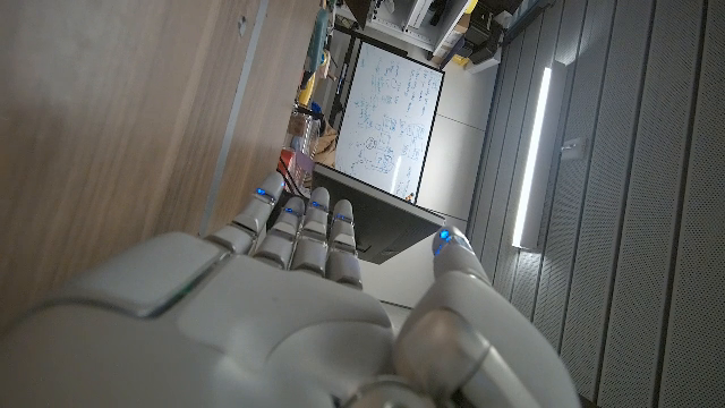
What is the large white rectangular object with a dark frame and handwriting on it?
A whiteboard
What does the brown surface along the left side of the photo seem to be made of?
It seems to be made of wood or a wood-look laminate.
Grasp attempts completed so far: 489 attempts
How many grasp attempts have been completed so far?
489 grasp attempts have been completed so far.
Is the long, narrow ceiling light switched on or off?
The ceiling light is switched on.
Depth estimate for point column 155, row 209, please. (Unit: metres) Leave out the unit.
0.2
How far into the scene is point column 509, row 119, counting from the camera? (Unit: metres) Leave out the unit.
2.3
